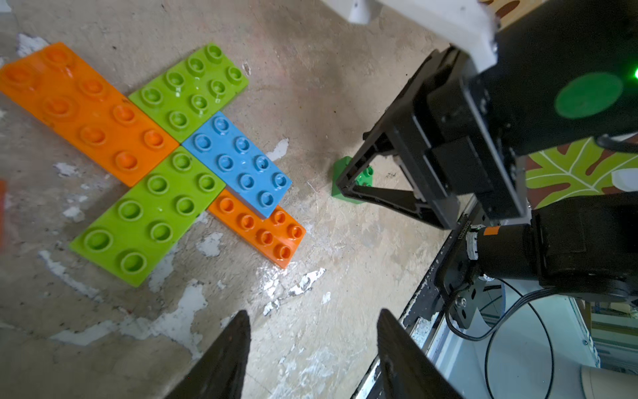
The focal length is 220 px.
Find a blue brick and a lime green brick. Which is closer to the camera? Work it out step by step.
Blue brick: pixel (218, 144), depth ≈ 13.7 cm
Lime green brick: pixel (134, 234), depth ≈ 10.7 cm
Depths: 10.7 < 13.7
Closer: lime green brick
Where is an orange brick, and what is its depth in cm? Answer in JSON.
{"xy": [94, 112], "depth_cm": 10.8}
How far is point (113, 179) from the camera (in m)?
0.12
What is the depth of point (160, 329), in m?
0.12
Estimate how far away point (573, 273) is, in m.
0.21
